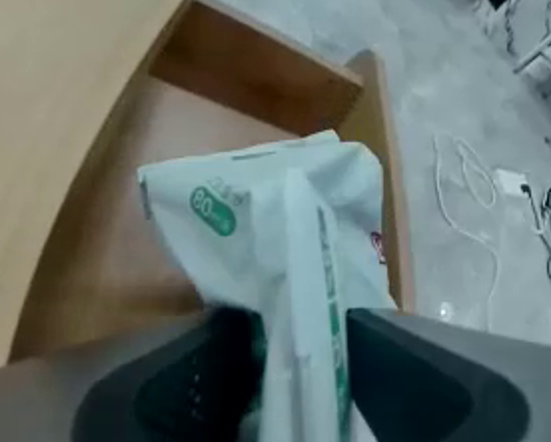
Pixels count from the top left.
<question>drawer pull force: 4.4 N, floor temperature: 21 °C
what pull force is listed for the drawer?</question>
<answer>The listed drawer pull force is 4.4 N.</answer>
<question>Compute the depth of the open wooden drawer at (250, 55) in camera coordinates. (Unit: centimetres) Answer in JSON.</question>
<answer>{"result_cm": 22.6}</answer>
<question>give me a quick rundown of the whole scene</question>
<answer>Dark gripper fingers are holding a white plastic packet with green printing above an open wooden drawer. A light wooden surface fills the upper left. On the right is a grey floor with a white cable and a white block that looks like a power strip.</answer>
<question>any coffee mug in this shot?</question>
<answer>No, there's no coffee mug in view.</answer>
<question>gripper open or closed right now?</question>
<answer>Closed on something.</answer>
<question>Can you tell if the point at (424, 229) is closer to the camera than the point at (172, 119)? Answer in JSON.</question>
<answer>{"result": false}</answer>
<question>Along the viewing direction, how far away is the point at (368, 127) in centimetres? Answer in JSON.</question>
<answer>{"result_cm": 24.1}</answer>
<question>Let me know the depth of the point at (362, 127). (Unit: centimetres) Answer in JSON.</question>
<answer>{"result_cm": 24.9}</answer>
